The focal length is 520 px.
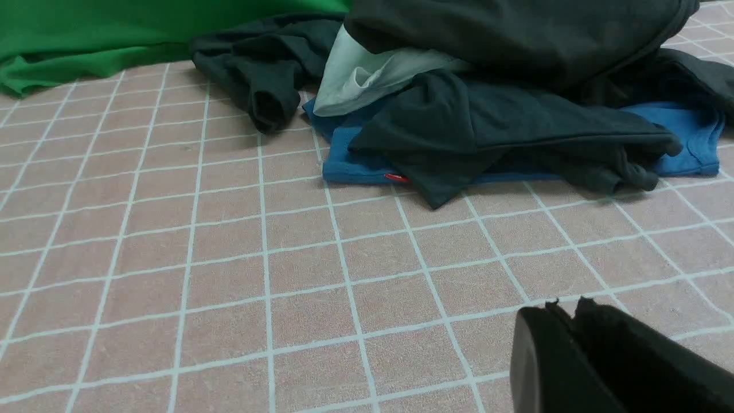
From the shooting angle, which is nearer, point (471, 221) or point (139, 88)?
point (471, 221)

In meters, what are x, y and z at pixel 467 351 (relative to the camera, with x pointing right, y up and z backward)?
(0.051, -0.071, -0.266)

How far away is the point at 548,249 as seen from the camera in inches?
12.69

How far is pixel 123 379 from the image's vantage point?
0.262 m

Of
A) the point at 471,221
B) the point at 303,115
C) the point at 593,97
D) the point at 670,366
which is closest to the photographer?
the point at 670,366

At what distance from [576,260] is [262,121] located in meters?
0.265

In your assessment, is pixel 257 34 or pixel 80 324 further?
pixel 257 34

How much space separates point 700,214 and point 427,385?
226mm

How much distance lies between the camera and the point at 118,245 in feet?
1.123

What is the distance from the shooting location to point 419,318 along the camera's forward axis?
0.284 metres

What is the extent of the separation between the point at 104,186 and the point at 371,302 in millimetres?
238

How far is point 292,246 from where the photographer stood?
0.334 metres

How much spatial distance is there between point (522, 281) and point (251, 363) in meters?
0.159

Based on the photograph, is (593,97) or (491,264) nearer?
(491,264)

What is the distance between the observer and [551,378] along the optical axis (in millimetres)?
85

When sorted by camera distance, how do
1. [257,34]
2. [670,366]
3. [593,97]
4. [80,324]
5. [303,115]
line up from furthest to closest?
[257,34] > [303,115] > [593,97] > [80,324] > [670,366]

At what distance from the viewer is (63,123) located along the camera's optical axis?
479 millimetres

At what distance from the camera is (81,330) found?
288 millimetres

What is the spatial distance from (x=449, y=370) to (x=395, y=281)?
6.6 cm

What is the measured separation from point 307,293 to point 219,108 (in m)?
0.259

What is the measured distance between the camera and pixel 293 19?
57.3 centimetres

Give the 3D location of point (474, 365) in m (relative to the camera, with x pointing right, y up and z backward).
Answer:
(0.053, -0.076, -0.259)

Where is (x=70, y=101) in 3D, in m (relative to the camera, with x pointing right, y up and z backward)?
(-0.293, 0.110, -0.513)
